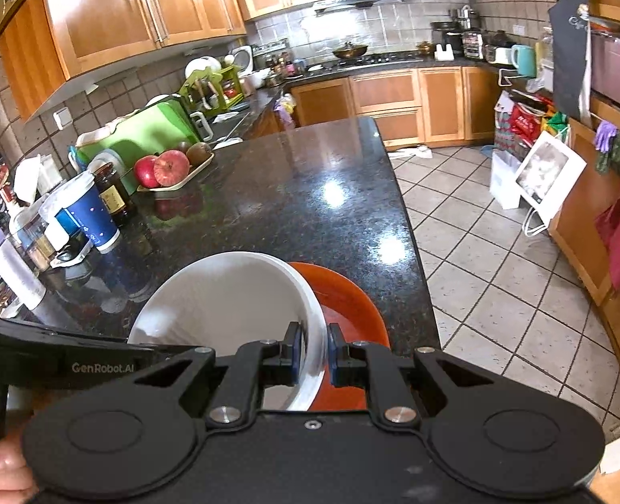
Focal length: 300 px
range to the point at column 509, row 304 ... 1230 mm.
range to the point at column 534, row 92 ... 1209 mm.
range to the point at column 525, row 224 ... 1500 mm.
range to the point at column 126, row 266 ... 427 mm.
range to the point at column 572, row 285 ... 1152 mm.
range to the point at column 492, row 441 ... 40 mm.
